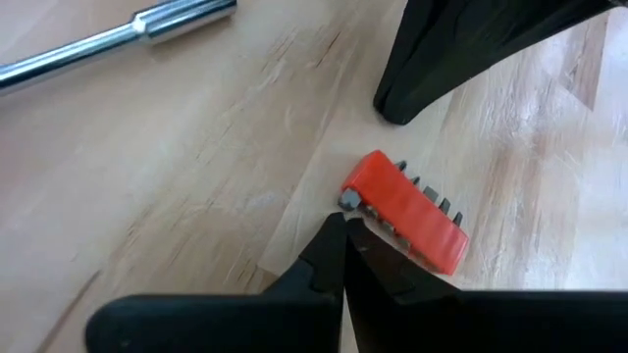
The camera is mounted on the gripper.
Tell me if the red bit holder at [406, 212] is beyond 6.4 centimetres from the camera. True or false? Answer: true
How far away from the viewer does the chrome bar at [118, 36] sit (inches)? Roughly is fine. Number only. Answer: 4
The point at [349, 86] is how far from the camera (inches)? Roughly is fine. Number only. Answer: 5
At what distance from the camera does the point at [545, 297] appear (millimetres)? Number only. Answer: 35
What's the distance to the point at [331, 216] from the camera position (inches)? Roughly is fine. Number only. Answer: 4
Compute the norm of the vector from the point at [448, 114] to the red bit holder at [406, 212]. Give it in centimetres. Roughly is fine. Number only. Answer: 5
